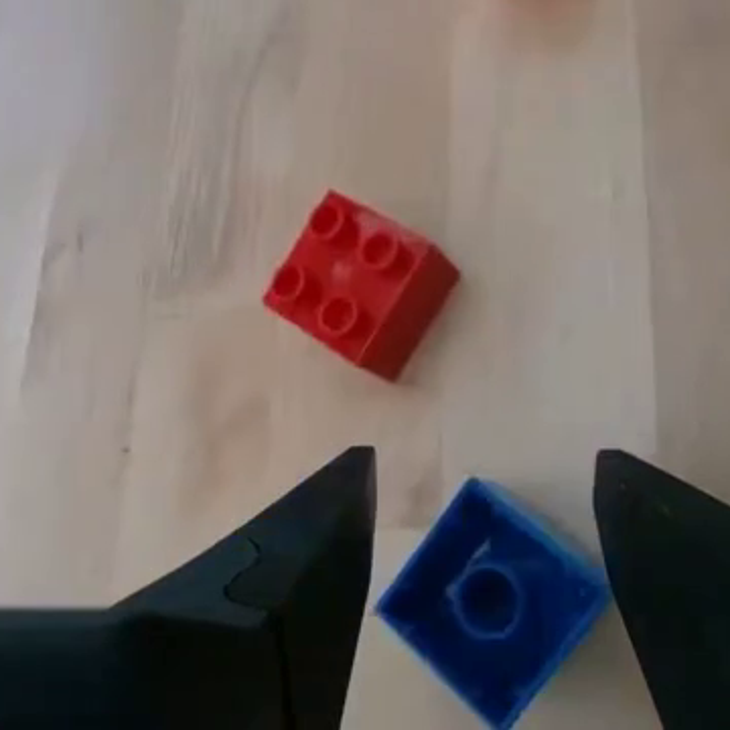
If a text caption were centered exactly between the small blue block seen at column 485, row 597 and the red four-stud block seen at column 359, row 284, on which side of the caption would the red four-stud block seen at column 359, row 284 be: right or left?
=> left
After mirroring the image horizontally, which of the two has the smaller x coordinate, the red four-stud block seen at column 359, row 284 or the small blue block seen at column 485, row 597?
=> the small blue block
